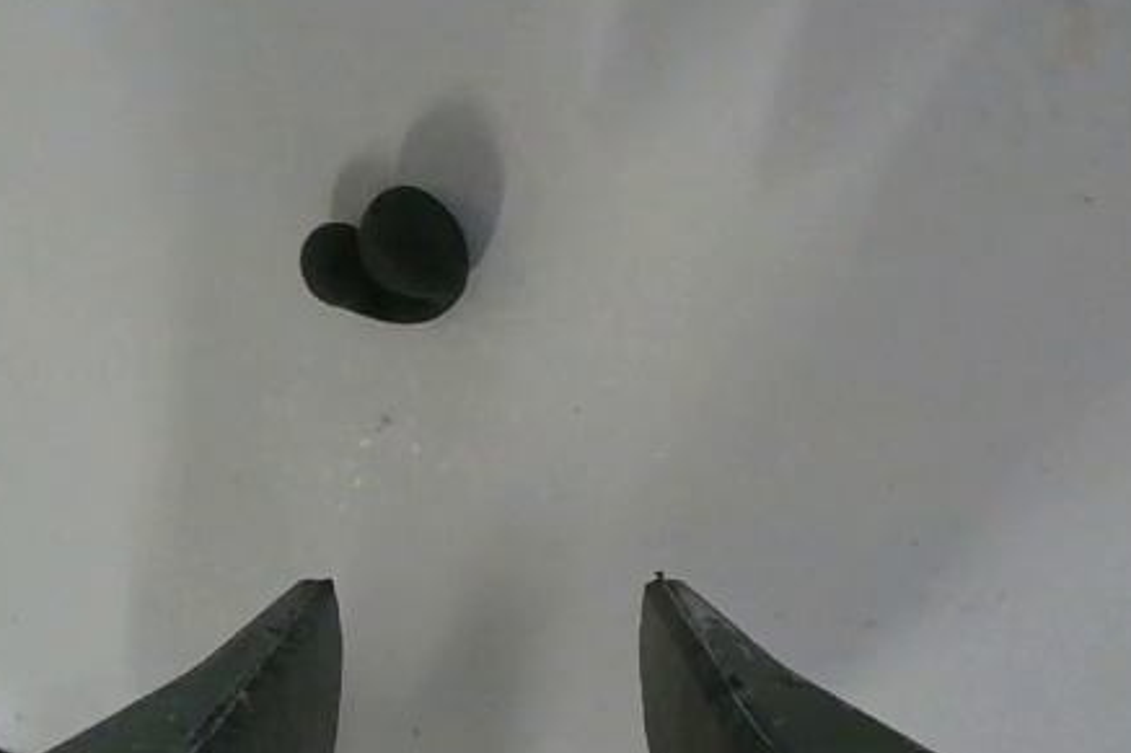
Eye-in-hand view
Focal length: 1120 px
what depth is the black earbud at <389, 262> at Roughly 0.167 meters
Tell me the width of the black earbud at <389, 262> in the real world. Roughly 0.025 meters
